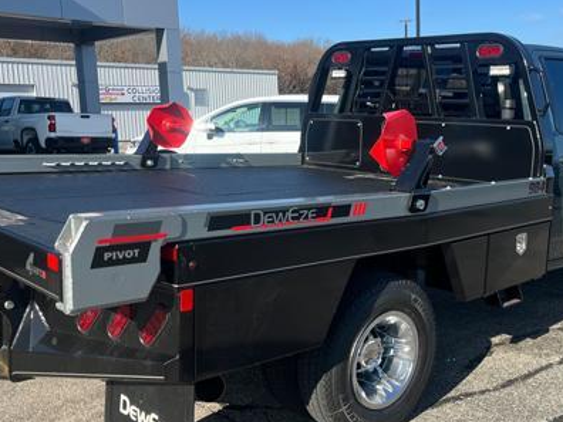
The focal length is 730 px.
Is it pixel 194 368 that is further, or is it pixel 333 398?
pixel 333 398

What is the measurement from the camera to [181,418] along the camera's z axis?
9.24 ft

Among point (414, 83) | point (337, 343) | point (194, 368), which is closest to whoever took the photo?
point (194, 368)

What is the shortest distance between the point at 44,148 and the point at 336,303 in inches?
687

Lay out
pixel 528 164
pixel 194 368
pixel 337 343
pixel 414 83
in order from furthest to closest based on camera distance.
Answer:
pixel 414 83, pixel 528 164, pixel 337 343, pixel 194 368

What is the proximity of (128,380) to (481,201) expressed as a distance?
82.7 inches

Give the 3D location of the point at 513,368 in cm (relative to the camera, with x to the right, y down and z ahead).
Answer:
(153, 104, 465)

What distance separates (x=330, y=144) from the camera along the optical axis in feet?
19.2

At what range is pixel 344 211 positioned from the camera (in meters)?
3.10

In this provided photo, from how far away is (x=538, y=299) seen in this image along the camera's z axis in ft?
20.9

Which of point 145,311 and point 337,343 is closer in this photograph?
point 145,311

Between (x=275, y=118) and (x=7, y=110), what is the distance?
11.2 meters

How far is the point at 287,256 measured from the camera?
291 cm

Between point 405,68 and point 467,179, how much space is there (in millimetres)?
1057

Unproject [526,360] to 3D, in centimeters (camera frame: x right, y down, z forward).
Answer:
(167, 102, 482)

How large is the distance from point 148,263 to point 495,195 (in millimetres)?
2245

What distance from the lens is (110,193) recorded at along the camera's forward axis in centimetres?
420

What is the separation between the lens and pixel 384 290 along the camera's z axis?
3.49 m

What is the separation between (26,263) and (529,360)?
3.50 m

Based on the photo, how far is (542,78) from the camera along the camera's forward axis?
476 cm

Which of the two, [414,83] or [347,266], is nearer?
[347,266]

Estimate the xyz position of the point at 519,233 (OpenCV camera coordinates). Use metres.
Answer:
(1.40, 0.13, 4.18)

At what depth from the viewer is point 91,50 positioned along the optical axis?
23.3m
